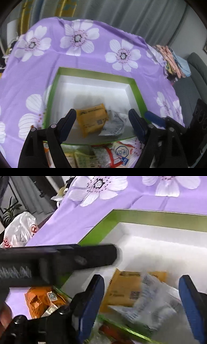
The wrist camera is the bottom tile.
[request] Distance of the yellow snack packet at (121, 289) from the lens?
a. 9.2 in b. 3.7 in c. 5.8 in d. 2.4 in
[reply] a
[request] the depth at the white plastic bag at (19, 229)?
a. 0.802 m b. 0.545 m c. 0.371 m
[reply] a
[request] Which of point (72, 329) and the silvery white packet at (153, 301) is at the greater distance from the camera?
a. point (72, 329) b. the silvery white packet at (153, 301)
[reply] b
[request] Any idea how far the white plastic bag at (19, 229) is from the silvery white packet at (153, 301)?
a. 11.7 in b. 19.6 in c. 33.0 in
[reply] c
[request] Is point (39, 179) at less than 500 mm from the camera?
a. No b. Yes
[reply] a
